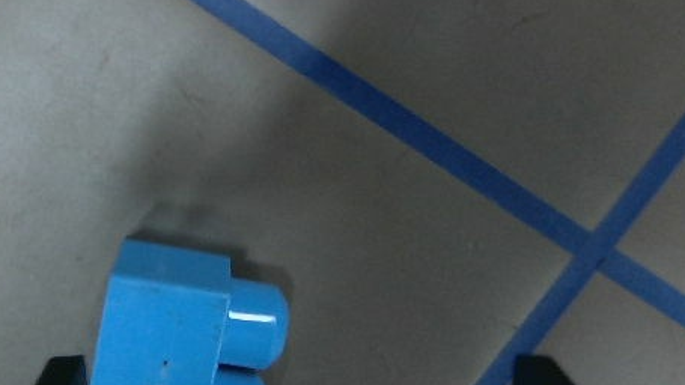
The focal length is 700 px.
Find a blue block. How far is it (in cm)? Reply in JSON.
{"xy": [188, 331], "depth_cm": 21.3}
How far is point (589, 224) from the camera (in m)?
0.243
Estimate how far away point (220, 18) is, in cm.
22.7
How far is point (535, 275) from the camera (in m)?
0.246
